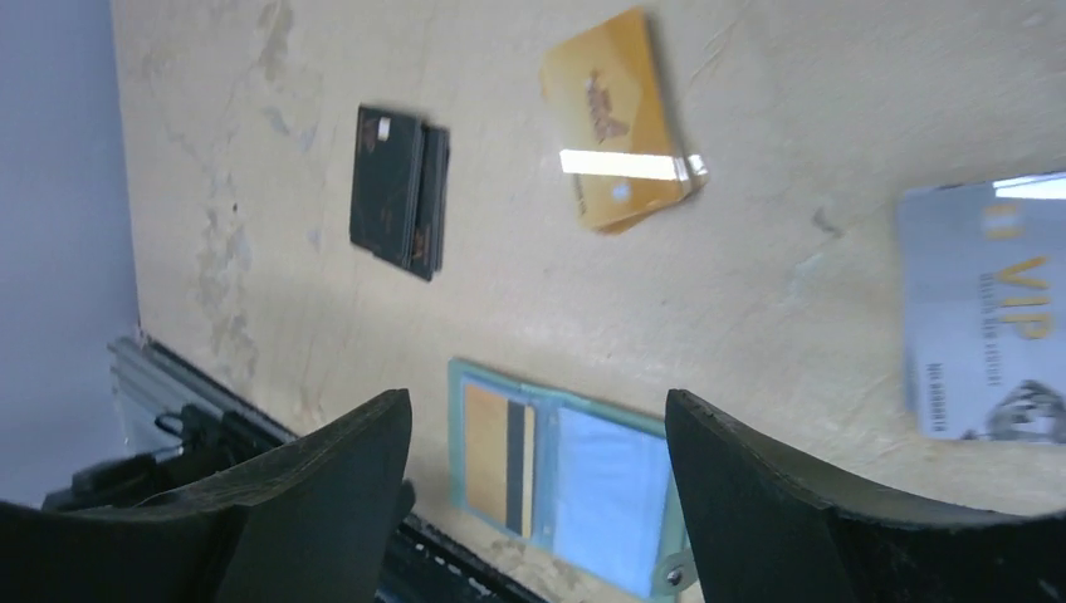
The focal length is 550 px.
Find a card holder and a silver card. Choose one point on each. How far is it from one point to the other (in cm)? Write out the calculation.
Card holder: pixel (605, 483), depth ≈ 28.8 cm
Silver card: pixel (986, 327), depth ≈ 18.0 cm
Gap across the image ≈ 14.4 cm
Depth gap = 28.8 - 18.0 = 10.8 cm
Distance = sqrt(gap across the image^2 + depth gap^2) = sqrt(14.4^2 + 10.8^2) = 18.0 cm
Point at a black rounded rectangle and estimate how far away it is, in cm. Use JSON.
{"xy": [401, 191], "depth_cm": 33.3}
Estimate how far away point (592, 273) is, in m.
0.279
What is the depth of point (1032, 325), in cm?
17.3
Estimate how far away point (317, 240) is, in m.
0.406
